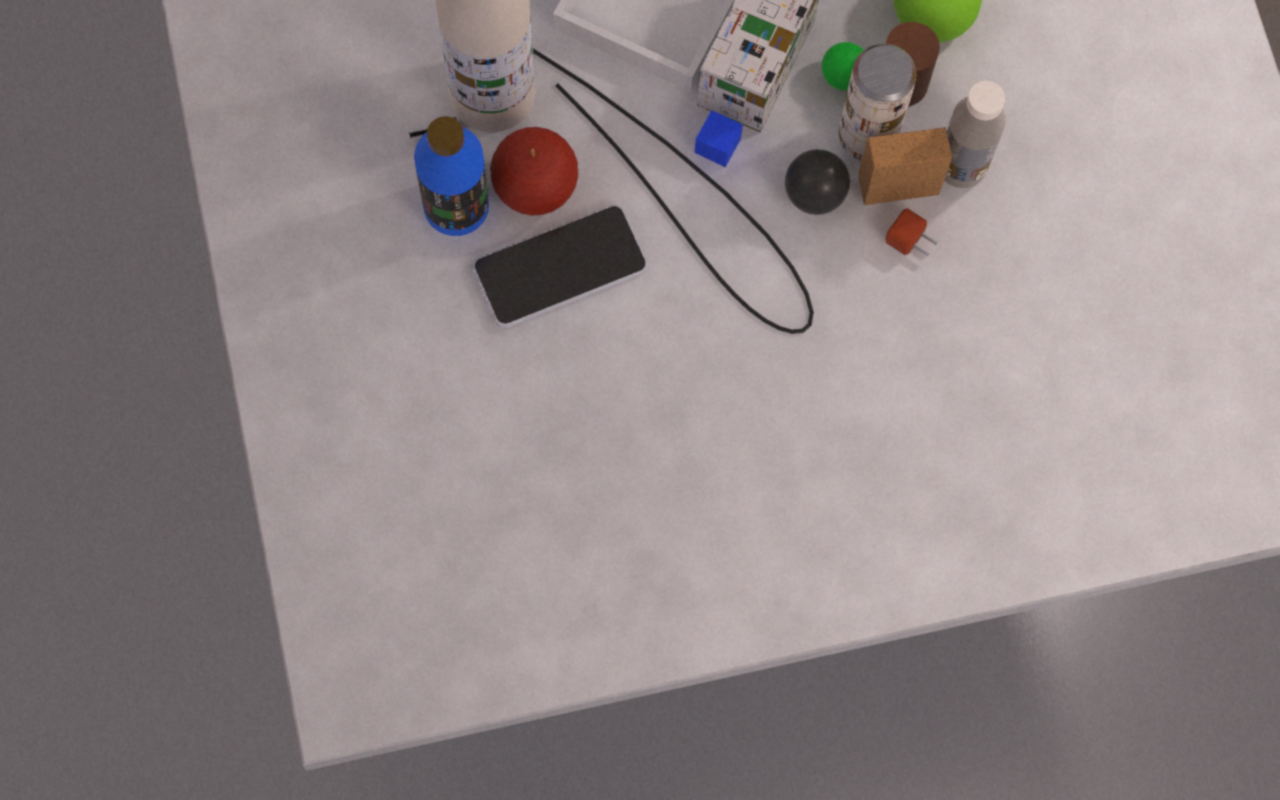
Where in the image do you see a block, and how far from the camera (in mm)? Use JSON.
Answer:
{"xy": [718, 138], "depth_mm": 2069}

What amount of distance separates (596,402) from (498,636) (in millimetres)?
218

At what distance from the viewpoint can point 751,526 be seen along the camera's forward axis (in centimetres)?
199.6

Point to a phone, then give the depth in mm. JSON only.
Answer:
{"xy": [559, 266], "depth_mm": 2055}

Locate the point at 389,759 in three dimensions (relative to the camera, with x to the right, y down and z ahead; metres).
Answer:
(-0.297, 0.426, 2.815)

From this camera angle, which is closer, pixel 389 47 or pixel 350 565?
pixel 350 565

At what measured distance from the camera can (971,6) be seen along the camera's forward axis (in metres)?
2.081

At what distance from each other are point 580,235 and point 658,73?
0.170 m

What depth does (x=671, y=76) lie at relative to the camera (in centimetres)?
210.6

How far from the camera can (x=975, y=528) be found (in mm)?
1999

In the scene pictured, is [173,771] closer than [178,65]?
No

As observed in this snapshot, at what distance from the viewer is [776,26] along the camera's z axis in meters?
2.050

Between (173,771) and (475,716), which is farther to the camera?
(173,771)

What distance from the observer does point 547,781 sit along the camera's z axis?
2810mm

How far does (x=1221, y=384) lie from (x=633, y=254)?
517 millimetres

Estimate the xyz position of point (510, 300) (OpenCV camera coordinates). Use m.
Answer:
(-0.111, -0.086, 2.045)

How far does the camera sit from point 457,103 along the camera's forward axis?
207.3 centimetres

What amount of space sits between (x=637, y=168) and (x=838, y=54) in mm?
202

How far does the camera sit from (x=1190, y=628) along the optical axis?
9.443ft
